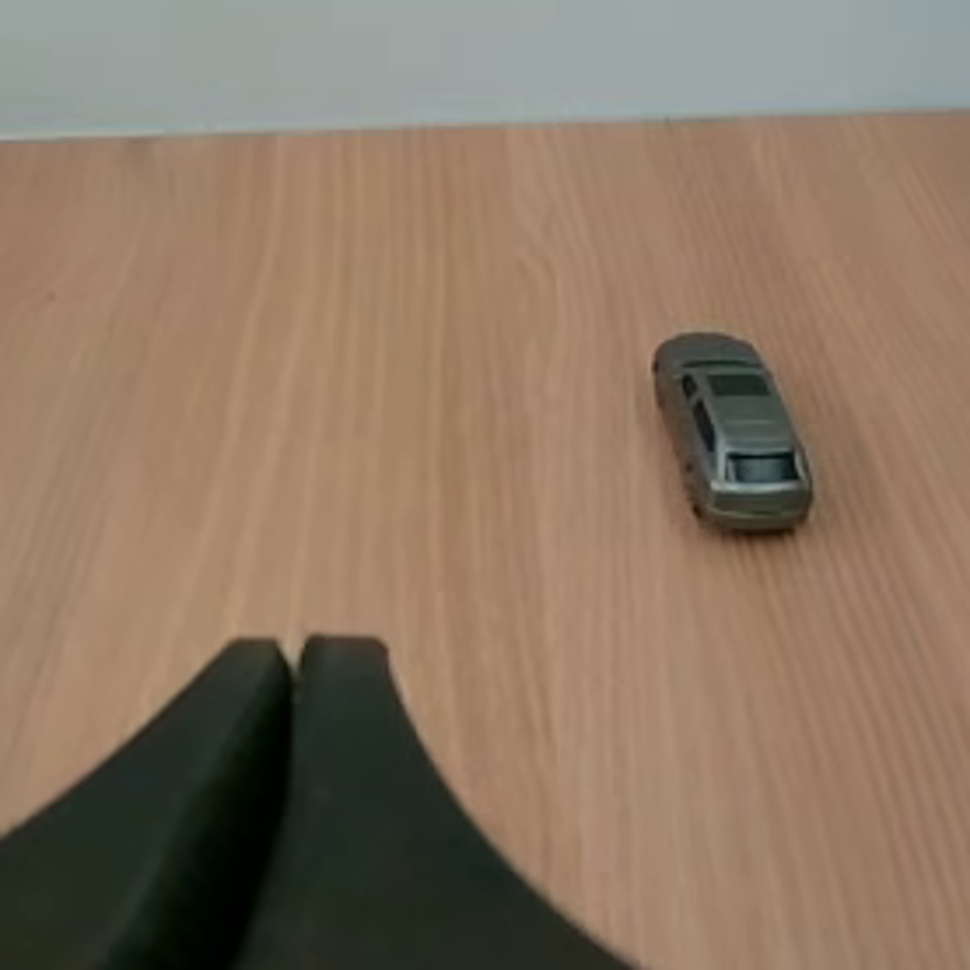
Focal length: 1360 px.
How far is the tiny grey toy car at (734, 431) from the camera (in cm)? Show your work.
Real span ≈ 2.7 cm
Edge pixels: (678, 450), (787, 414)
Span in the image = sqrt((787 - 678)^2 + (450 - 414)^2) = 115 px
Depth = focal length * real span / span in the image = 1360 * 2.7 / 115 = 31.9 cm
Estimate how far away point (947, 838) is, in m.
0.248
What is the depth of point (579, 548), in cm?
31.2
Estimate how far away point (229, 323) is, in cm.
39.0
